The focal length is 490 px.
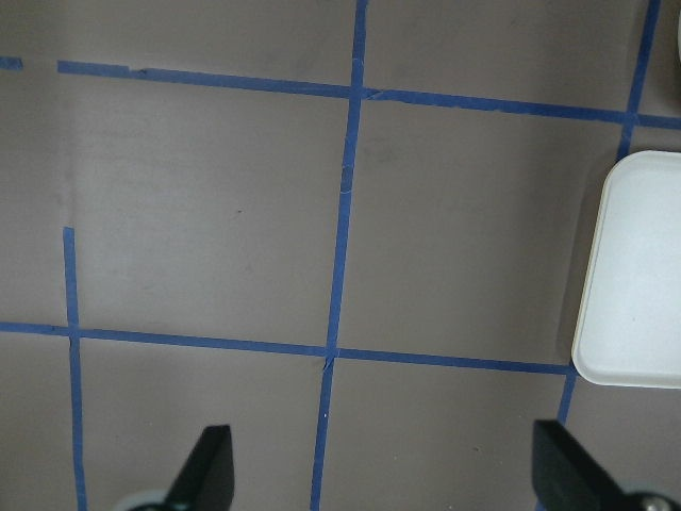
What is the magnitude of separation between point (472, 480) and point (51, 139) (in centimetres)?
52.5

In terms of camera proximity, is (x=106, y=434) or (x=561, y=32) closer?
(x=561, y=32)

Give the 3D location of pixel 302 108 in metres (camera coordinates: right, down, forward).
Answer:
(-0.033, -0.127, 0.419)

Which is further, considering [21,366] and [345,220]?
[21,366]

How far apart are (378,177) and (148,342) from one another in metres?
0.270

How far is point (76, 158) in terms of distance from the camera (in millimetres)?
430

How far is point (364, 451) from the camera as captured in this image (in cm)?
51.2

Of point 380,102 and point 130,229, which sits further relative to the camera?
point 130,229

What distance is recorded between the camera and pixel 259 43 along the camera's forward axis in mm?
405

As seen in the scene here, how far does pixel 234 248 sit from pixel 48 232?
0.556ft

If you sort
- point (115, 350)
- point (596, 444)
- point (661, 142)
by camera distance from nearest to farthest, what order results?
point (661, 142)
point (115, 350)
point (596, 444)

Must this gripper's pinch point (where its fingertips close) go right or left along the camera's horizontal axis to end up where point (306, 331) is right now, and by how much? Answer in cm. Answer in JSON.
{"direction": "left", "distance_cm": 4.6}

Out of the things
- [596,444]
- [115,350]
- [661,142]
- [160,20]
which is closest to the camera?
[160,20]

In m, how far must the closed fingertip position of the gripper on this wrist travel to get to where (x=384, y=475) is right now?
0.400

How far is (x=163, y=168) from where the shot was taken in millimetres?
432

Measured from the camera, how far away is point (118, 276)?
459 mm

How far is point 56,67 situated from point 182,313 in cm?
23.6

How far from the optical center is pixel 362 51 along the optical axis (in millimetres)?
407

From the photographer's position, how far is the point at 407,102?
418 millimetres

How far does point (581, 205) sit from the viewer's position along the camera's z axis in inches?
17.45

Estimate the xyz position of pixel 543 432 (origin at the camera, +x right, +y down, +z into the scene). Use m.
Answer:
(0.056, 0.049, 0.138)

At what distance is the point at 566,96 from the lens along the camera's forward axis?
0.417 m

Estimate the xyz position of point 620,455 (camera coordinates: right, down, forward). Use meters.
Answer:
(0.292, 0.207, 0.514)

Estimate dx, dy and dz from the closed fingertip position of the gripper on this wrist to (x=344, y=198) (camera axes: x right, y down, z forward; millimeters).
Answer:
(-10, -110, 280)

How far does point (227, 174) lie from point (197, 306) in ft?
0.422

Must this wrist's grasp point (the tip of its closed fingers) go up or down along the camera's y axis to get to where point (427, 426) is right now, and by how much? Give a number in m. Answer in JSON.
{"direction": "down", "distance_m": 0.115}

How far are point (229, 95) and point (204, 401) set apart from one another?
295 millimetres
